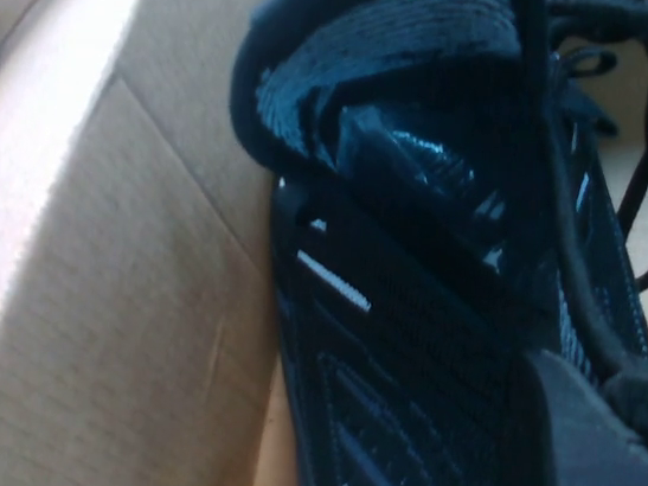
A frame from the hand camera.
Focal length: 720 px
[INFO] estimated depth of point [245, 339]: 22.7 cm
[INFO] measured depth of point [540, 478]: 7.4 cm
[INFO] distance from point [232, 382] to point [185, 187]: 6.0 cm
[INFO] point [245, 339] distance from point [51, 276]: 8.5 cm
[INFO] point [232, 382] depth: 21.6 cm
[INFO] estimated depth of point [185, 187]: 20.4 cm
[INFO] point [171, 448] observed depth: 18.3 cm
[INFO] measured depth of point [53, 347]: 14.9 cm
